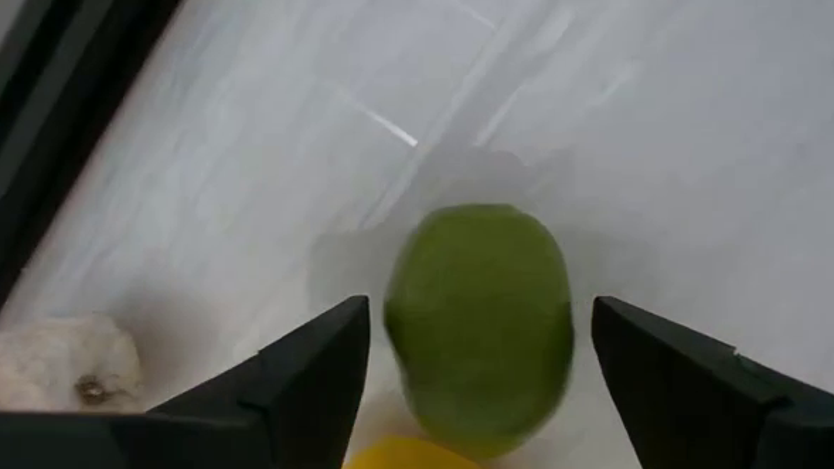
If the photo were cut along a vertical line running between the garlic bulb and the olive-green fruit located at <480, 337>, which piece would hold the garlic bulb, the left or right one?
=> left
Annotating this image, I draw a line starting at the garlic bulb and ending at the gripper. Does it head right or left?
=> right
